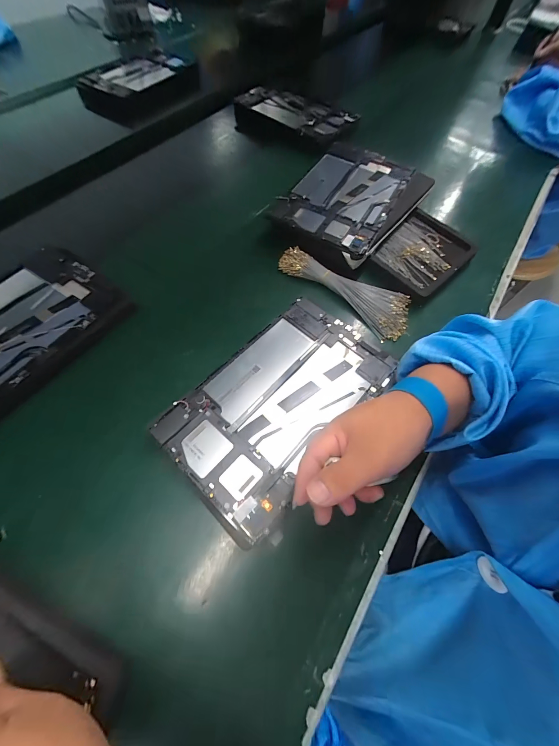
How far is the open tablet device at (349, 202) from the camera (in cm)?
44.8
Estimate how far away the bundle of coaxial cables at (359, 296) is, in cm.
40.5
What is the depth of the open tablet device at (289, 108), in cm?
62.9
